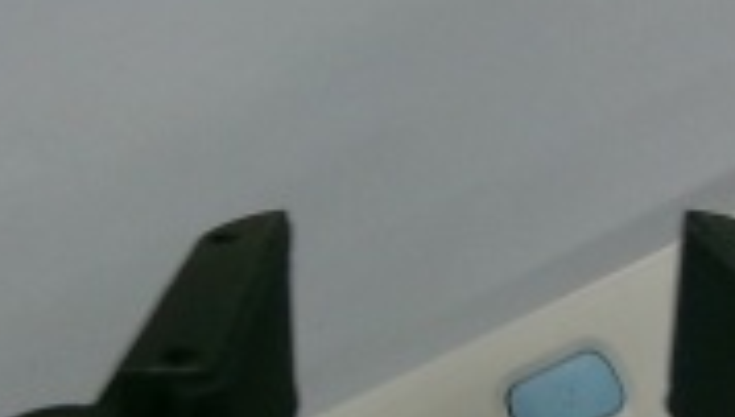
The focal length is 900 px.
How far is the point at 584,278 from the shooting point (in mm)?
183

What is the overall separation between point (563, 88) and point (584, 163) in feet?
0.064

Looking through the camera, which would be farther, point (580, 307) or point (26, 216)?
point (26, 216)

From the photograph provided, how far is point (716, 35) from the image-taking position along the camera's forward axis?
20.0 centimetres

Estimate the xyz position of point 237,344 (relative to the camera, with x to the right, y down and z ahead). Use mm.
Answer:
(-11, 12, 78)

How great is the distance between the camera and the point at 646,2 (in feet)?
0.682

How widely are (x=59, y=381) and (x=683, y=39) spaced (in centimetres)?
15.9

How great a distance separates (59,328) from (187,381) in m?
0.143

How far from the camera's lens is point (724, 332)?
3.47 inches

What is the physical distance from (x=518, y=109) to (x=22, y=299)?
0.121m

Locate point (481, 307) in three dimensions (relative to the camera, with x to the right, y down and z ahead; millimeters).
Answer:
(24, 21, 185)

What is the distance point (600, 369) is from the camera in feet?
0.472

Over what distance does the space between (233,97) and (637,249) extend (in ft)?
0.337

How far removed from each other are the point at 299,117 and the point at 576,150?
65 millimetres

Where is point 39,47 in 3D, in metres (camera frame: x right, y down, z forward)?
(-0.086, -0.042, 0.242)

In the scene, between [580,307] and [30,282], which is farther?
[30,282]

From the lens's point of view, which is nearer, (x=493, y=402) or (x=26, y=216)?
(x=493, y=402)

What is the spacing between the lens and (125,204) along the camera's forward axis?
0.214 metres

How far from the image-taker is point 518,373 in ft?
0.484

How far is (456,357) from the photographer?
0.151m

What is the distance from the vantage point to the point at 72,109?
0.230 meters
